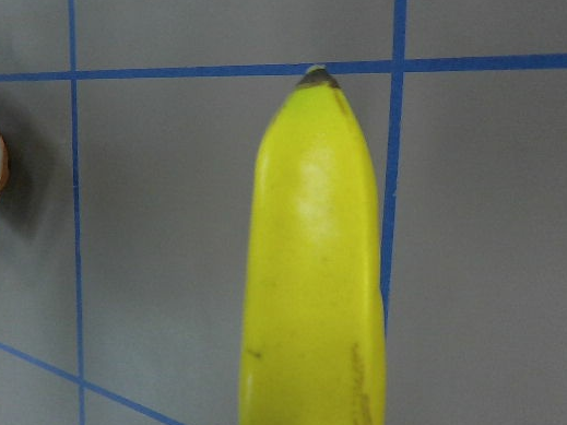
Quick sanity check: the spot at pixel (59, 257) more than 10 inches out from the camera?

yes

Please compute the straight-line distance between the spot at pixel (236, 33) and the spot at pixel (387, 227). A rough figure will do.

about 23 centimetres

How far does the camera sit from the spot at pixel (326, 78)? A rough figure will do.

about 15 centimetres

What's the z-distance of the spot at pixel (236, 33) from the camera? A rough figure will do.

about 48 centimetres

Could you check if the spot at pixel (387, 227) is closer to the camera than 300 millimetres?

no

